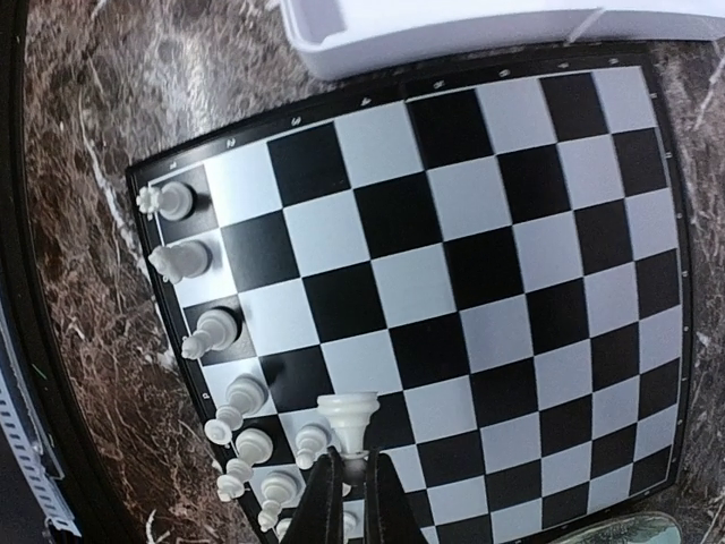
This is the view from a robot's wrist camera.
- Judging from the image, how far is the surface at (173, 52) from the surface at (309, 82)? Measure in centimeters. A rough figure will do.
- 8 centimeters
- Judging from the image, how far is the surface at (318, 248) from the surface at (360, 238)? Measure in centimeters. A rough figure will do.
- 2 centimeters
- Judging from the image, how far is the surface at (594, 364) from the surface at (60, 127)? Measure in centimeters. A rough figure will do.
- 34 centimeters
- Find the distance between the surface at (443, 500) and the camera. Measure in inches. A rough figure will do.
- 7 inches
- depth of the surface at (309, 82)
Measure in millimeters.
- 173 millimeters
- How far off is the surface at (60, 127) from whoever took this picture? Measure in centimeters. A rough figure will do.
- 19 centimeters
